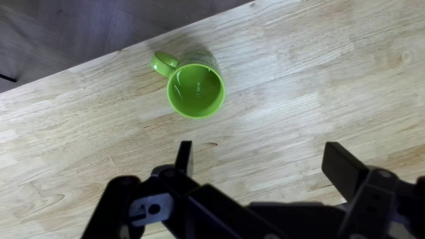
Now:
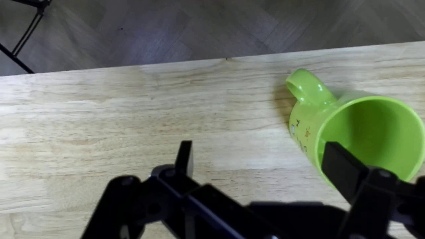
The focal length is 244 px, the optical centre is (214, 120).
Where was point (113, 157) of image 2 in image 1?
[77, 131]
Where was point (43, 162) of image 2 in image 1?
[35, 145]
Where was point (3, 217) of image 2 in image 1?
[27, 185]
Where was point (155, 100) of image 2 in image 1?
[87, 89]
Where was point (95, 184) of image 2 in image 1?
[73, 150]
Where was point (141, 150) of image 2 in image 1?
[92, 122]
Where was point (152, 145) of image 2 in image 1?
[98, 117]
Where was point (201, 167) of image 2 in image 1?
[133, 122]
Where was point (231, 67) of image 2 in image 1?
[125, 55]
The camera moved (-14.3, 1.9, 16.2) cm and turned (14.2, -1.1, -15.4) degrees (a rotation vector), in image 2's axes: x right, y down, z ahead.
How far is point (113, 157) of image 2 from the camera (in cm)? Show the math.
Same point in image 1: (77, 131)
Lens distortion: small
Without the rotation = (77, 131) rotated by (-14.2, 1.1, 15.4) degrees = (74, 155)
Disparity in x = 74 − 113 = -39 px
Pixels from centre = 74 − 214 = -140 px
Depth = (focal length × move right − pixels from centre × move ahead) ÷ disparity = (244 × (-14.3) − (-140) × 16.2) ÷ (-39) = (-3489.2 − (-2268)) ÷ (-39) = -1221.2 ÷ (-39) = 31.3 cm
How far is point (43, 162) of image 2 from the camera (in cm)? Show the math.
Same point in image 1: (35, 145)
Lens distortion: small
Without the rotation = (35, 145) rotated by (-14.2, 1.1, 15.4) degrees = (28, 157)
Disparity in x = 28 − 43 = -15 px
Pixels from centre = 28 − 214 = -186 px
Depth = (focal length × move right − pixels from centre × move ahead) ÷ disparity = (244 × (-14.3) − (-186) × 16.2) ÷ (-15) = (-3489.2 − (-3013.2)) ÷ (-15) = -476 ÷ (-15) = 31.7 cm
